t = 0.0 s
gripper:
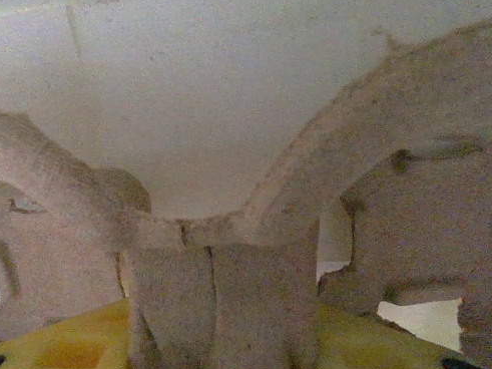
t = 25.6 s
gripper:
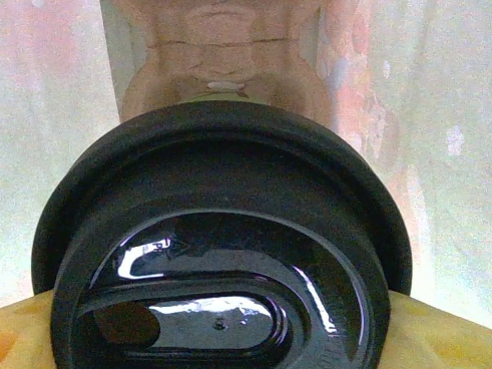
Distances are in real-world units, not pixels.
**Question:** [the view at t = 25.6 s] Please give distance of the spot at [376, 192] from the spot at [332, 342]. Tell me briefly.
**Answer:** It comes to 3.1 cm.

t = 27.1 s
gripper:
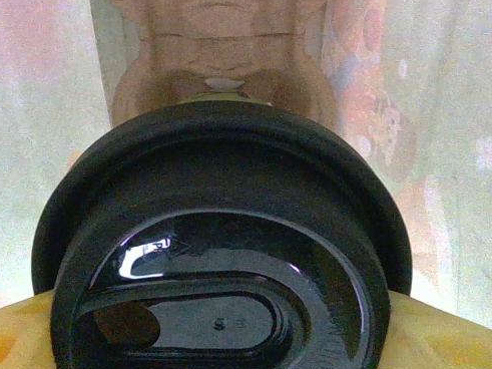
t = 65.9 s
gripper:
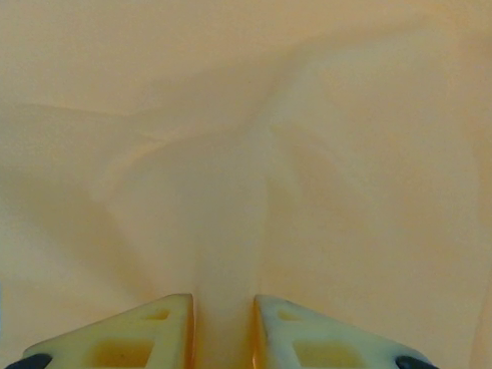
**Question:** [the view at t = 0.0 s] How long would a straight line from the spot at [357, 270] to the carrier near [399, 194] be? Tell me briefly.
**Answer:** Just about 2.2 cm.

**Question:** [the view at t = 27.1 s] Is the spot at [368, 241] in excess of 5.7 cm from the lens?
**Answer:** Yes

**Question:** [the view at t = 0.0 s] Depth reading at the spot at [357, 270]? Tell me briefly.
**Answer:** Maybe 9.9 cm.

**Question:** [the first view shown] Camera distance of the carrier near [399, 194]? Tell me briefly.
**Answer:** Approximately 9.2 cm.

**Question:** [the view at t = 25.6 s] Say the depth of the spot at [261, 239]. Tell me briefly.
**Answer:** Around 7.2 cm.

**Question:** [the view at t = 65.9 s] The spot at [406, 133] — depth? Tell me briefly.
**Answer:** Its depth is about 15.4 cm.

